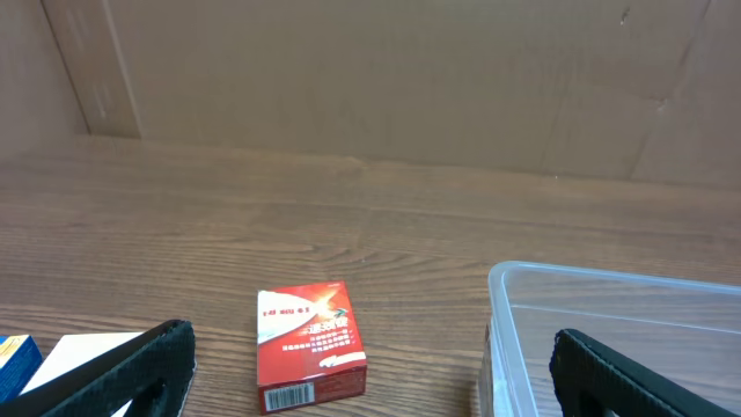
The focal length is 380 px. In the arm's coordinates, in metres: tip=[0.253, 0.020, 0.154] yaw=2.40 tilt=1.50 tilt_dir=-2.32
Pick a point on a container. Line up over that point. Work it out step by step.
Container: pixel (665, 319)
Going straight down, the gripper lands: below the image
Error right in the image: about 0.199 m
Error up in the image: about 0.109 m
Image right, in the arm's axes = (cos(yaw), sin(yaw)) = (cos(2.40), sin(2.40)) = (-0.737, 0.675)
Image up, in the arm's axes = (-sin(yaw), cos(yaw)) = (-0.675, -0.737)
Move = error right * image right + error up * image up = 0.199 * (-0.737, 0.675) + 0.109 * (-0.675, -0.737) = (-0.220, 0.054) m
New position = tip + move = (0.253, 0.020) + (-0.220, 0.054) = (0.033, 0.074) m
Distance to move = sqrt((-0.220)^2 + 0.054^2) = 0.227 m
Lined up before the move (within 0.02 m)? 0.227 >= 0.02, so no
